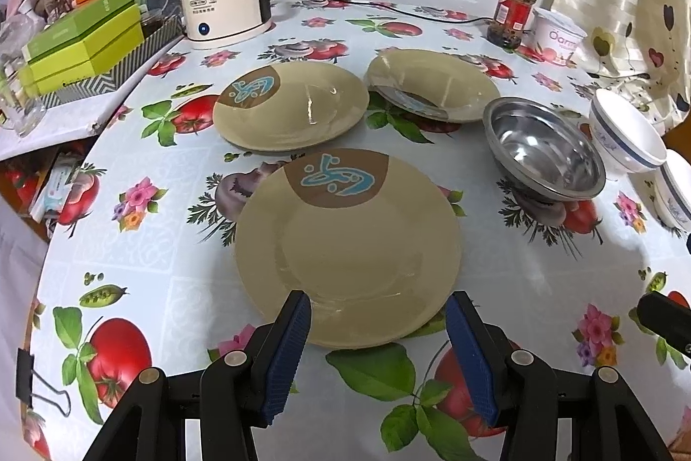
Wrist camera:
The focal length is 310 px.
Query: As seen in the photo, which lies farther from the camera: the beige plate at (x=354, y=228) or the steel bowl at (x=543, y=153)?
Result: The steel bowl
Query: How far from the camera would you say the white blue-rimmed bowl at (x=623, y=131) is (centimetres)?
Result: About 22.0 centimetres
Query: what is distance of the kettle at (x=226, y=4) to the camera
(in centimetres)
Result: About 32.2 centimetres
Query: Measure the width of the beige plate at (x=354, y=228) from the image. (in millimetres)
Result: About 148 millimetres
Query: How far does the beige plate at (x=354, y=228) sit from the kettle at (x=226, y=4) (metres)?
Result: About 0.387 metres
